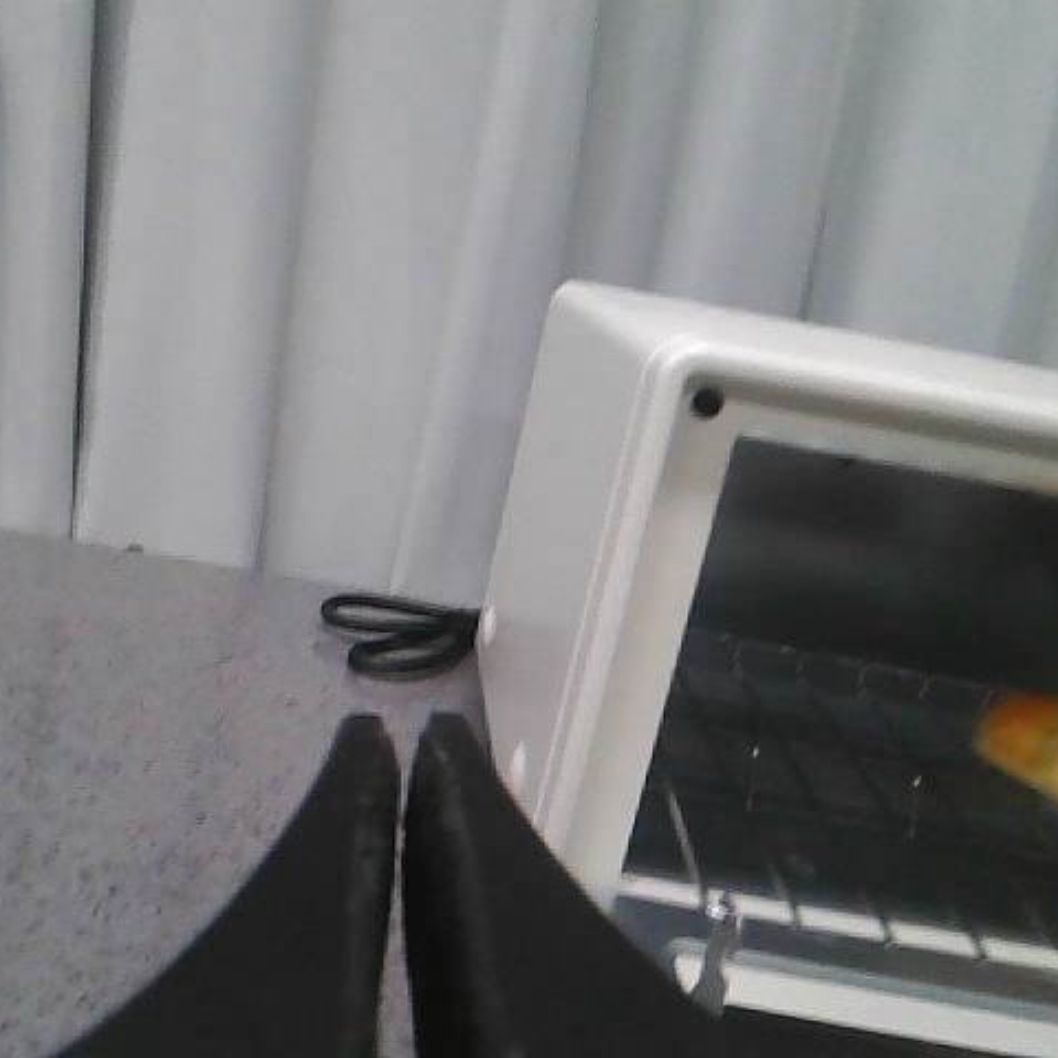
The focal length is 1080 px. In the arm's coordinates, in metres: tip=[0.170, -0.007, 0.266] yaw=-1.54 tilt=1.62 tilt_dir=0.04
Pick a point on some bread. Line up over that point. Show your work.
Bread: at (1048, 739)
Spot straight below the gripper: below the picture
Error right in the picture ≈ 0.214 m
Error up in the picture ≈ 0.203 m
Picture right, in the arm's axes = (cos(yaw), sin(yaw)) = (cos(-1.54), sin(-1.54)) = (0.031, -1.000)
Picture up, in the arm's axes = (-sin(yaw), cos(yaw)) = (1.000, 0.031)
Move = error right × picture right + error up × picture up = 0.214 × (0.031, -1.000) + 0.203 × (1.000, 0.031) = (0.210, -0.208) m
New position = tip + move = (0.170, -0.007) + (0.210, -0.208) = (0.380, -0.215) m
Distance to move = √(0.210² + (-0.208)²) = 0.296 m
Already lined up (within 0.02 m)? 0.296 ≥ 0.02, so no
